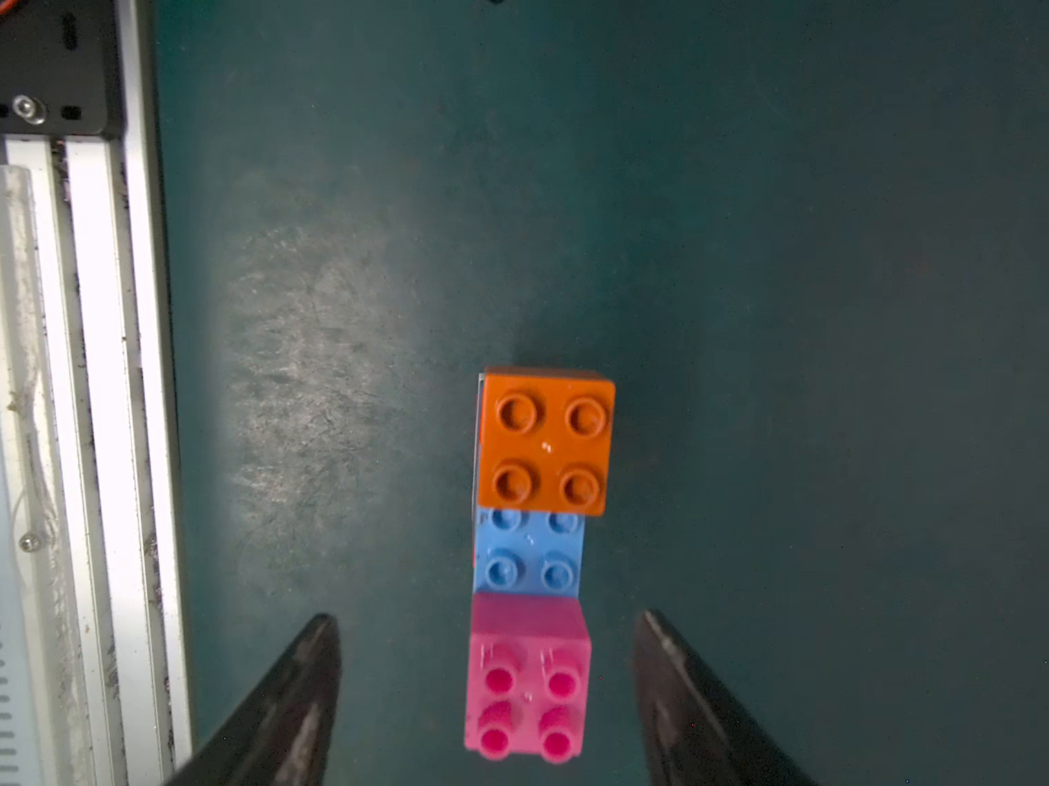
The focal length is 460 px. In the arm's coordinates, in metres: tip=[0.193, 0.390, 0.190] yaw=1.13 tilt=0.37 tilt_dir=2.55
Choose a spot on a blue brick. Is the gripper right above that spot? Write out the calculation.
Blue brick: at (530, 555)
Where the gripper would land: (463, 559)
Error right in the picture ≈ 0.019 m
Error up in the picture ≈ 0.000 m
Picture right, in the arm's axes = (cos(yaw), sin(yaw)) = (cos(1.13), sin(1.13)) = (0.427, 0.904)
Picture up, in the arm's axes = (-sin(yaw), cos(yaw)) = (-0.904, 0.427)
Move = error right × picture right + error up × picture up = 0.019 × (0.427, 0.904) + 0.000 × (-0.904, 0.427) = (0.008, 0.017) m
Target = tip + move = (0.193, 0.390) + (0.008, 0.017) = (0.201, 0.407) m
Length of the move = √(0.008² + 0.017²) = 0.019 m
Lined up (within 0.02 m)? 0.019 < 0.02, so yes
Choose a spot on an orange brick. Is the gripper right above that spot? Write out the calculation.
Orange brick: at (547, 440)
Where the gripper would land: (463, 559)
Error right in the picture ≈ 0.020 m
Error up in the picture ≈ 0.036 m
Picture right, in the arm's axes = (cos(yaw), sin(yaw)) = (cos(1.13), sin(1.13)) = (0.427, 0.904)
Picture up, in the arm's axes = (-sin(yaw), cos(yaw)) = (-0.904, 0.427)
Move = error right × picture right + error up × picture up = 0.020 × (0.427, 0.904) + 0.036 × (-0.904, 0.427) = (-0.024, 0.033) m
Target = tip + move = (0.193, 0.390) + (-0.024, 0.033) = (0.169, 0.423) m
Length of the move = √((-0.024)² + 0.033²) = 0.041 m
Lined up (within 0.02 m)? 0.041 ≥ 0.02, so no
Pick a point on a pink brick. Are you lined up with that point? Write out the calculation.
Pink brick: at (525, 685)
Where the gripper would land: (463, 559)
Error right in the picture ≈ 0.016 m
Error up in the picture ≈ -0.026 m
Picture right, in the arm's axes = (cos(yaw), sin(yaw)) = (cos(1.13), sin(1.13)) = (0.427, 0.904)
Picture up, in the arm's axes = (-sin(yaw), cos(yaw)) = (-0.904, 0.427)
Move = error right × picture right + error up × picture up = 0.016 × (0.427, 0.904) + (-0.026) × (-0.904, 0.427) = (0.030, 0.003) m
Target = tip + move = (0.193, 0.390) + (0.030, 0.003) = (0.223, 0.393) m
Length of the move = √(0.030² + 0.003²) = 0.030 m
Lined up (within 0.02 m)? 0.030 ≥ 0.02, so no
